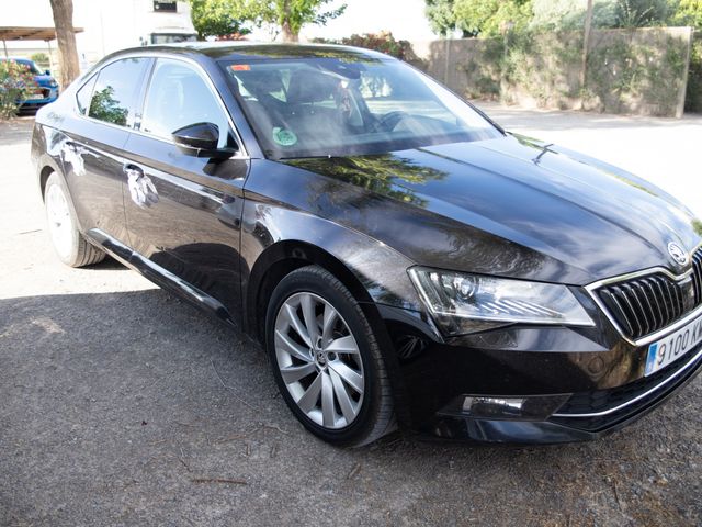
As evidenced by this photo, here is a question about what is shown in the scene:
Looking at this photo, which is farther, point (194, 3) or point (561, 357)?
point (194, 3)

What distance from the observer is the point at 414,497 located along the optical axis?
8.35 feet

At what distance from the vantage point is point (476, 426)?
7.75 ft

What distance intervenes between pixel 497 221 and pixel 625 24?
2738 centimetres

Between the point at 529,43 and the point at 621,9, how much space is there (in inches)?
417

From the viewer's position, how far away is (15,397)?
10.8ft

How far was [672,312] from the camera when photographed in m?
2.52

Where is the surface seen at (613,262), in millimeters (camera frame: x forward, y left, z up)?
(2416, -943, 2)

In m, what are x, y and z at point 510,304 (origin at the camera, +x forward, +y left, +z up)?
(2.28, -0.54, -0.14)

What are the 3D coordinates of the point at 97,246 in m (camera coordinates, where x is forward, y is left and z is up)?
(4.59, 1.73, 0.12)

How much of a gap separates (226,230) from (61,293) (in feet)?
7.09

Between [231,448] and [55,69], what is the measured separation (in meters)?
32.4

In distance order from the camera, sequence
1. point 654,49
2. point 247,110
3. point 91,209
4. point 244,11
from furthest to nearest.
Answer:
point 244,11, point 654,49, point 91,209, point 247,110

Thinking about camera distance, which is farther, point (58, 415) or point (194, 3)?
point (194, 3)

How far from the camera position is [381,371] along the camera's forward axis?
2.48 m

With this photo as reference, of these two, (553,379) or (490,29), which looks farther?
(490,29)

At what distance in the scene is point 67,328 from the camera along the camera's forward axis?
13.5ft

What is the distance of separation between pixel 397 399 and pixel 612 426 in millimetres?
763

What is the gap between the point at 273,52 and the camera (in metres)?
3.85

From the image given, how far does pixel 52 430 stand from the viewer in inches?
118

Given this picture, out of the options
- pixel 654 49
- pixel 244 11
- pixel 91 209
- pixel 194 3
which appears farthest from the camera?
pixel 194 3

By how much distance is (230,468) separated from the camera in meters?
2.74

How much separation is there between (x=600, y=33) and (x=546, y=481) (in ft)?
62.4
